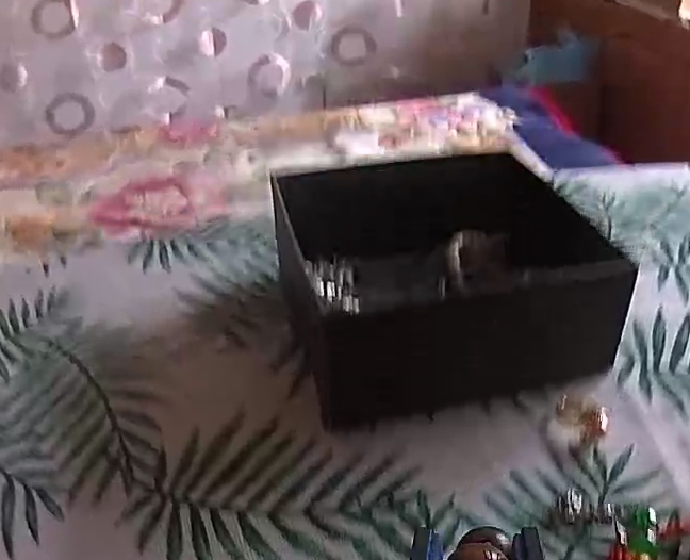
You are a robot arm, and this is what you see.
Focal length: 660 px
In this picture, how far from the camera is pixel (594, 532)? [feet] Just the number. 0.7
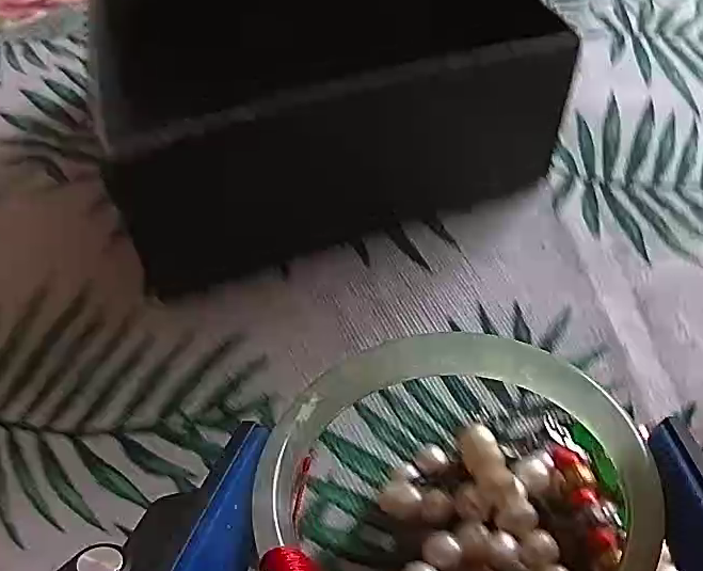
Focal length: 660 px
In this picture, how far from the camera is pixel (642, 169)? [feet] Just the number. 0.7
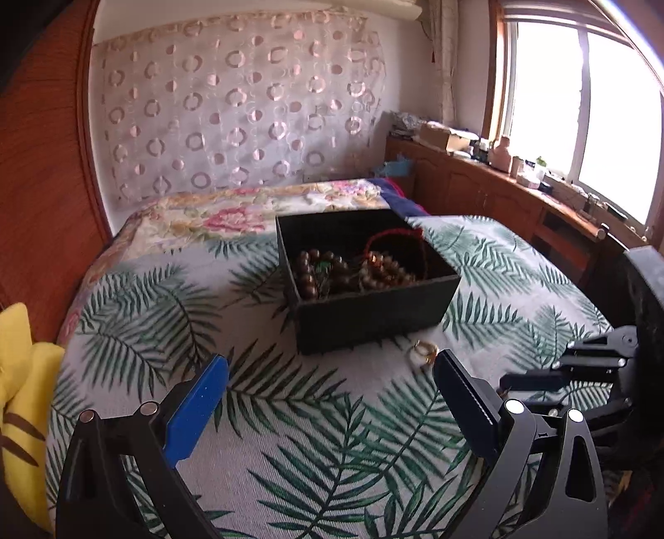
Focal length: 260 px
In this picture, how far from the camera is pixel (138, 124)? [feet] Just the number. 4.0
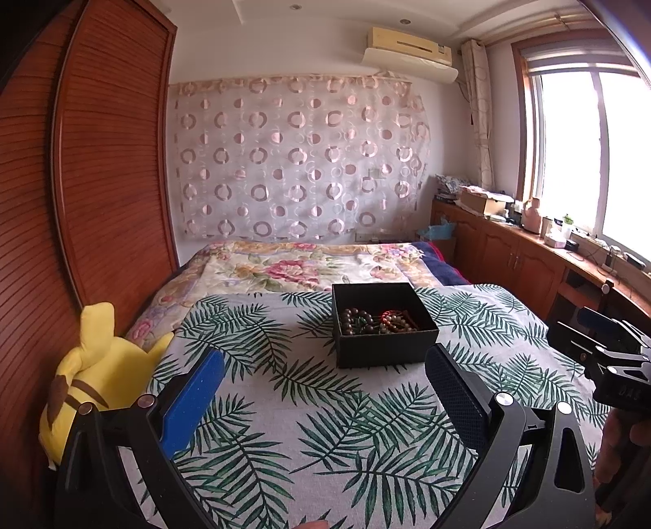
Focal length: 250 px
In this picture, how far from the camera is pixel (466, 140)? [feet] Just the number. 6.4
